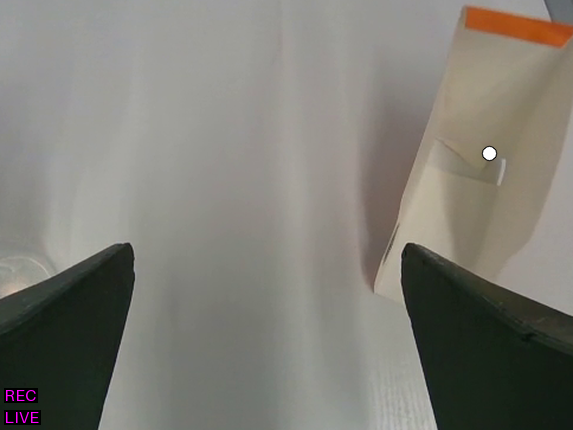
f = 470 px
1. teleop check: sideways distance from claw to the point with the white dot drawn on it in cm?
Maybe 15.1 cm to the right.
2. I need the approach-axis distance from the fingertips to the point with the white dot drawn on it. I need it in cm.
Around 14.3 cm to go.
